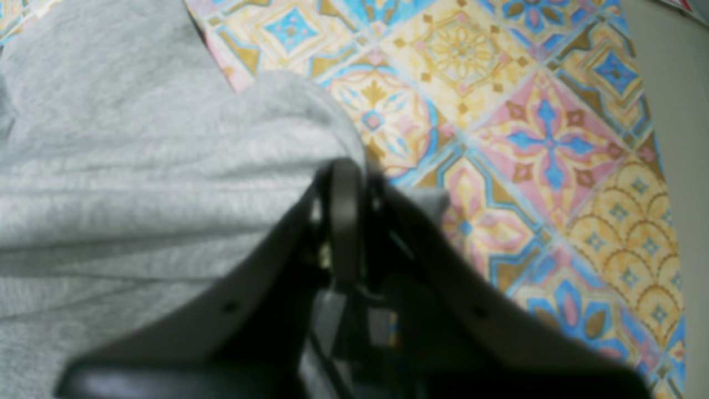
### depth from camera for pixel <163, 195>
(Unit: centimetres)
15.0

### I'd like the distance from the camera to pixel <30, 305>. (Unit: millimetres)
138

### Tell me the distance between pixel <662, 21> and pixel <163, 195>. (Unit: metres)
0.417

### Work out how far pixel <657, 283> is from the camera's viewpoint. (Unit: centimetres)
19.1

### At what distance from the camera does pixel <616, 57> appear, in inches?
9.6

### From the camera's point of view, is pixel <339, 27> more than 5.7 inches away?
yes

